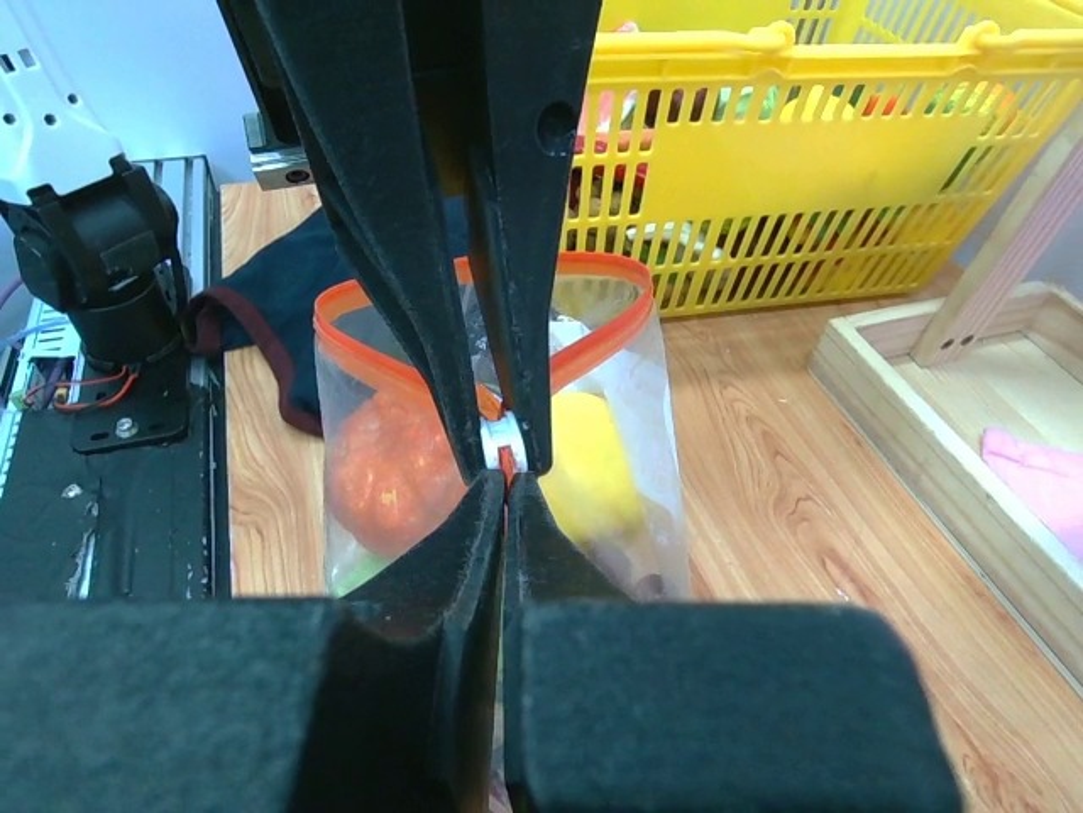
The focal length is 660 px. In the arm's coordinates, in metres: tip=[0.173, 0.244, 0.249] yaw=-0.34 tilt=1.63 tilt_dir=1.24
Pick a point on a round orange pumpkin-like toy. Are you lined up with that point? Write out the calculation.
Round orange pumpkin-like toy: at (396, 486)
Going straight down, the gripper lands at: (473, 780)
Error right in the image: about -0.035 m
Error up in the image: about 0.047 m
Image right, in the arm's axes = (cos(yaw), sin(yaw)) = (cos(-0.34), sin(-0.34)) = (0.943, -0.333)
Image up, in the arm's axes = (-sin(yaw), cos(yaw)) = (0.333, 0.943)
Move = error right * image right + error up * image up = -0.035 * (0.943, -0.333) + 0.047 * (0.333, 0.943) = (-0.017, 0.056) m
Goal = tip + move = (0.173, 0.244) + (-0.017, 0.056) = (0.156, 0.300) m
Length of the move = sqrt((-0.017)^2 + 0.056^2) = 0.059 m
Lined up (within 0.02 m)? 0.059 >= 0.02, so no
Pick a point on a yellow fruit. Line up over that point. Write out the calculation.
Yellow fruit: at (818, 92)
Going straight down, the gripper lands at: (473, 780)
Error right in the image: about 0.189 m
Error up in the image: about 0.339 m
Image right, in the arm's axes = (cos(yaw), sin(yaw)) = (cos(-0.34), sin(-0.34)) = (0.943, -0.333)
Image up, in the arm's axes = (-sin(yaw), cos(yaw)) = (0.333, 0.943)
Move = error right * image right + error up * image up = 0.189 * (0.943, -0.333) + 0.339 * (0.333, 0.943) = (0.291, 0.257) m
Goal = tip + move = (0.173, 0.244) + (0.291, 0.257) = (0.464, 0.501) m
Length of the move = sqrt(0.291^2 + 0.257^2) = 0.388 m
Lined up before the move (within 0.02 m)? 0.388 >= 0.02, so no
